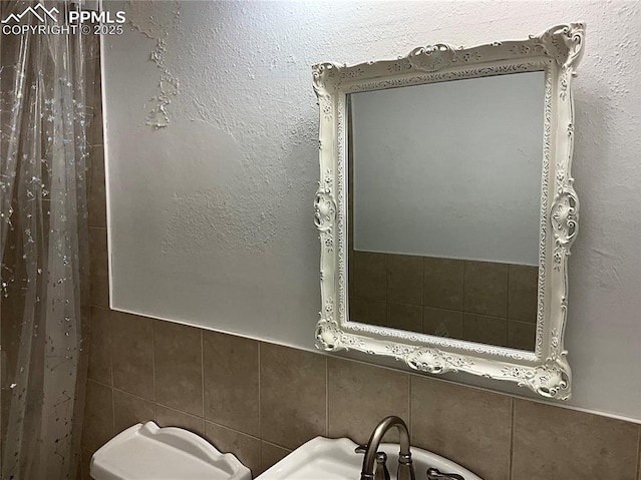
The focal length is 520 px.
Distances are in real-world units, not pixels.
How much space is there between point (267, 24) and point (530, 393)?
1.15m

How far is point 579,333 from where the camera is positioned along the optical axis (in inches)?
41.6

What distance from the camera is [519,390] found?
1.12m

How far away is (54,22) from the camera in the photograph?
5.48 feet

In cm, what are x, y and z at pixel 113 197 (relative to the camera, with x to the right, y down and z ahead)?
(-75, -15, 188)

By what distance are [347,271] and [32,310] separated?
3.61 feet

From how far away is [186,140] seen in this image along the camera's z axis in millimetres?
1656

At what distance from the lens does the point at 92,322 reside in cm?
198

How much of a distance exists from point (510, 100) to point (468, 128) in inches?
4.1

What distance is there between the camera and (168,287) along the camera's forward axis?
1.76 m

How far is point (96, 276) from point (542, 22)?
1.68m

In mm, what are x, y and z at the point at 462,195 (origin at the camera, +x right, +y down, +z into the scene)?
(318, -99, 1157)

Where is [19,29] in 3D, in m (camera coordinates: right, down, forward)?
(-0.94, -0.66, 1.62)

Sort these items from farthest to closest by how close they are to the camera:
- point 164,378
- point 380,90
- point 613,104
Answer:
point 164,378 → point 380,90 → point 613,104

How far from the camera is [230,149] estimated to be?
155cm

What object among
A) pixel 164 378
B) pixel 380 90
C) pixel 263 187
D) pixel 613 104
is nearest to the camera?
pixel 613 104

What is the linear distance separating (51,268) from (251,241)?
2.40ft

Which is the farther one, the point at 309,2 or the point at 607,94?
the point at 309,2

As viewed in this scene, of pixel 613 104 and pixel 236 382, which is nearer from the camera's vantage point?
pixel 613 104

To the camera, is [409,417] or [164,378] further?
[164,378]

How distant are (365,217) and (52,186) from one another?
109cm

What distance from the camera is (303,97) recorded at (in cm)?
138

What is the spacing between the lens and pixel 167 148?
1710mm
